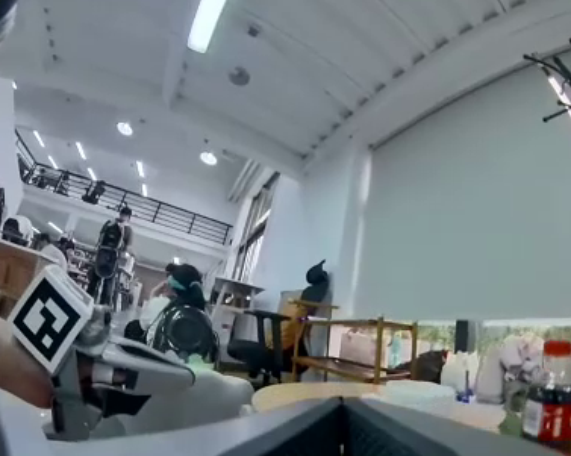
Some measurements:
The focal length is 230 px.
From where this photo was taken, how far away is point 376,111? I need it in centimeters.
218.3 centimeters
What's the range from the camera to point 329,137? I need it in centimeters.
294.5 centimeters
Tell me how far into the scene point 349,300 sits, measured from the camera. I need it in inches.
70.2 inches
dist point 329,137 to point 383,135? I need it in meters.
0.796 meters
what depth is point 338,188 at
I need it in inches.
93.8 inches
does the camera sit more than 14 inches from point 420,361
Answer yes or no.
Yes
